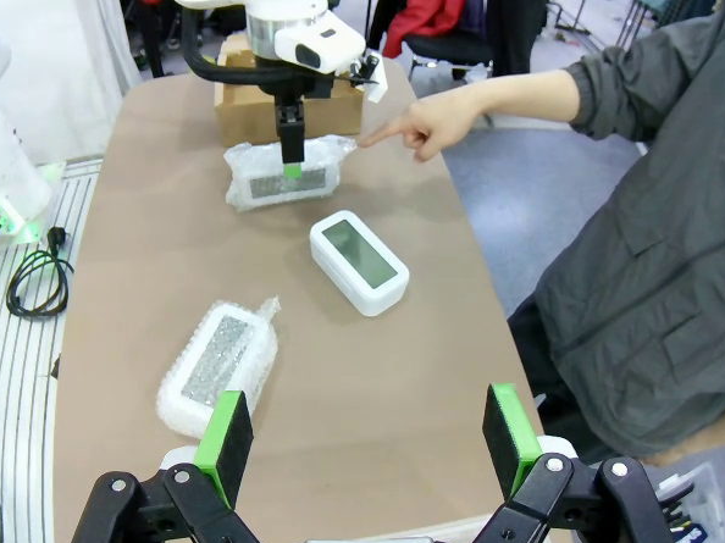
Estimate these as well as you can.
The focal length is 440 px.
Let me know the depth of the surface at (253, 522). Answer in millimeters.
approx. 410 millimeters
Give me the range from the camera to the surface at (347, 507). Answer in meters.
approx. 0.426 meters
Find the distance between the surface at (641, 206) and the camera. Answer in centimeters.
approx. 48.6 centimeters
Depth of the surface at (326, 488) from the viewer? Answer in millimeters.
approx. 437 millimeters
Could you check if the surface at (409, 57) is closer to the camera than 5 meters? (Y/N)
Y
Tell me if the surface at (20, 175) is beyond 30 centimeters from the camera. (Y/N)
Y
